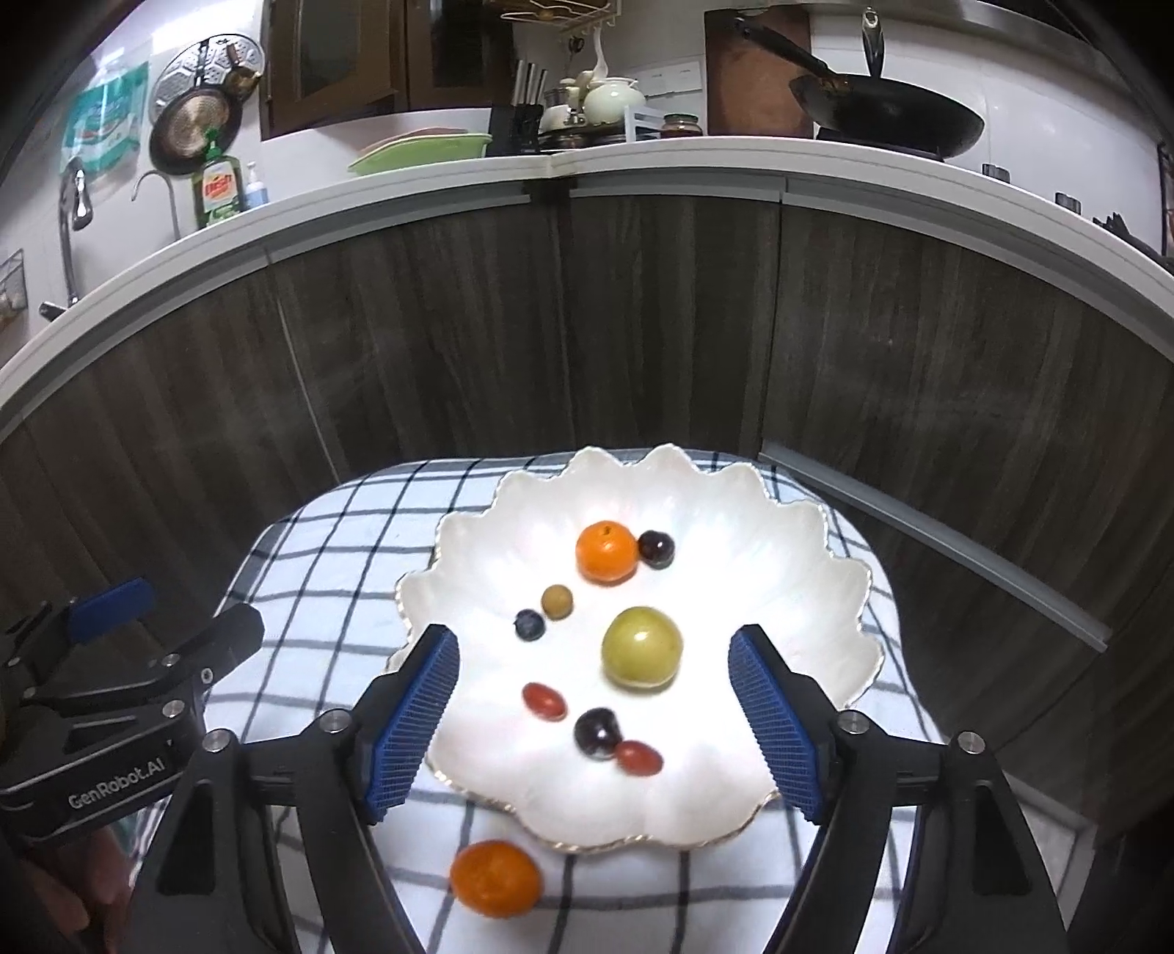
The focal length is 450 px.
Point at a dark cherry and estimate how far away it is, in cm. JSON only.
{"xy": [596, 730], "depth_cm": 21.9}
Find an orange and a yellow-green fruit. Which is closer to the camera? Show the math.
Orange: at (495, 879), depth: about 15.0 cm
Yellow-green fruit: at (642, 647), depth: about 23.9 cm
Comparison: 15.0 < 23.9
Answer: orange
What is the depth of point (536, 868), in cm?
16.4
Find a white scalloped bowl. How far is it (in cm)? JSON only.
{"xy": [756, 558], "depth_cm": 31.3}
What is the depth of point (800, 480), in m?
0.551
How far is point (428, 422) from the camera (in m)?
0.644
